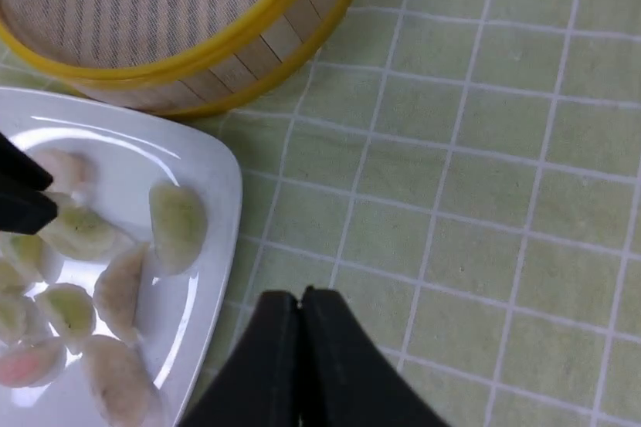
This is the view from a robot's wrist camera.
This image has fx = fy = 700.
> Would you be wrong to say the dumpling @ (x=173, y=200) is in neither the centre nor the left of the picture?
yes
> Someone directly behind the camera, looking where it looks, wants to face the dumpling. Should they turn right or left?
left
